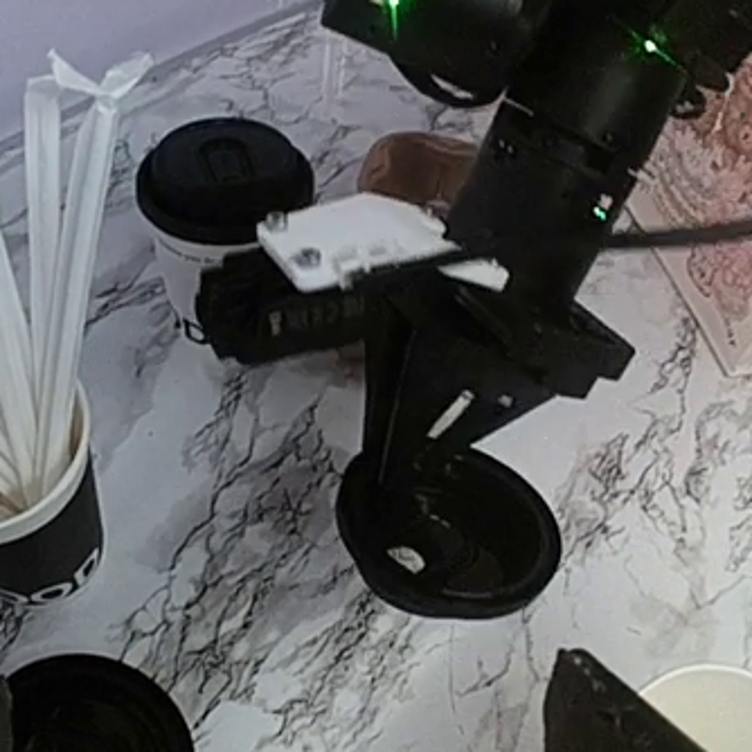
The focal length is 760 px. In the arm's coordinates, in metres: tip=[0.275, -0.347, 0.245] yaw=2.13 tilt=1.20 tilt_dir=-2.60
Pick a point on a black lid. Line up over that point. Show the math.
Black lid: pixel (221, 174)
Where the gripper would land: below the image
Gap right in the image ~ -0.019 m
Gap up in the image ~ 0.271 m
Image right, in the arm's axes = (cos(yaw), sin(yaw)) = (cos(2.13), sin(2.13)) = (-0.531, 0.848)
Image up, in the arm's axes = (-sin(yaw), cos(yaw)) = (-0.848, -0.531)
Move = gap right * image right + gap up * image up = -0.019 * (-0.531, 0.848) + 0.271 * (-0.848, -0.531) = (-0.220, -0.160) m
New position = tip + move = (0.275, -0.347) + (-0.220, -0.160) = (0.055, -0.507) m
Length of the move = sqrt((-0.220)**2 + (-0.160)**2) = 0.272 m
Lined up already (within 0.02 m)? 0.272 >= 0.02, so no
